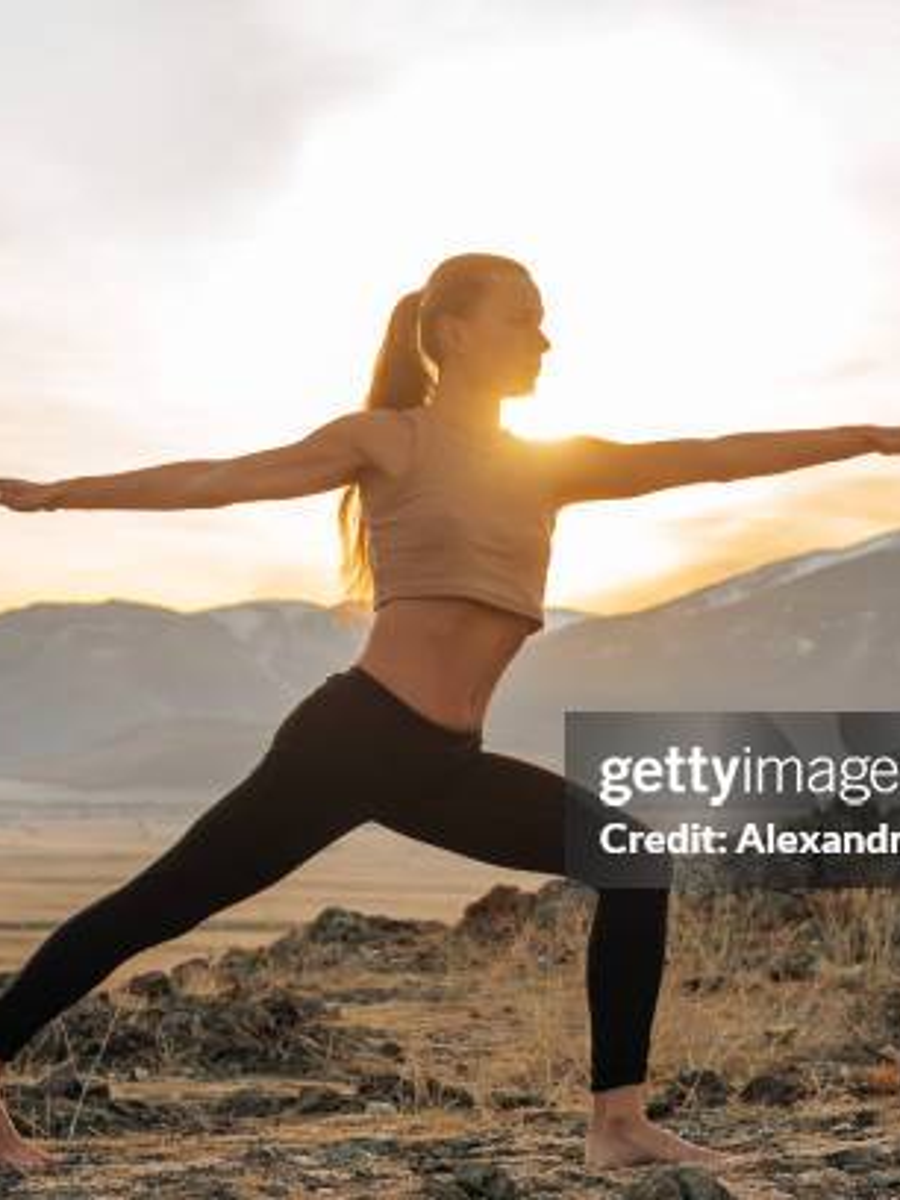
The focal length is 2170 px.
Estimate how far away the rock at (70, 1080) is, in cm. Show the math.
Edge pixels: (39, 1083), (109, 1089)
Real size ≈ 21.7 cm
Apparent size = √((109 - 39)² + (1089 - 1083)²) = 70 px
Distance = focal length × real size / apparent size = 2170 × 21.7 / 70 = 672.7 cm
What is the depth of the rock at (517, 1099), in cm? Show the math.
Edge pixels: (486, 1103), (547, 1103)
Real size ≈ 19.3 cm
Apparent size = 547 - 486 = 61 px
Distance = focal length × real size / apparent size = 2170 × 19.3 / 61 = 686.6 cm
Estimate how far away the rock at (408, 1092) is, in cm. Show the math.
Edge pixels: (355, 1085), (474, 1098)
Real size ≈ 38.0 cm
Apparent size = √((474 - 355)² + (1098 - 1085)²) = 120 px
Distance = focal length × real size / apparent size = 2170 × 38.0 / 120 = 687.2 cm
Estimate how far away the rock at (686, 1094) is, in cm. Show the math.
Edge pixels: (650, 1104), (730, 1084)
Real size ≈ 25.5 cm
Apparent size = √((730 - 650)² + (1104 - 1084)²) = 82 px
Distance = focal length × real size / apparent size = 2170 × 25.5 / 82 = 674.8 cm
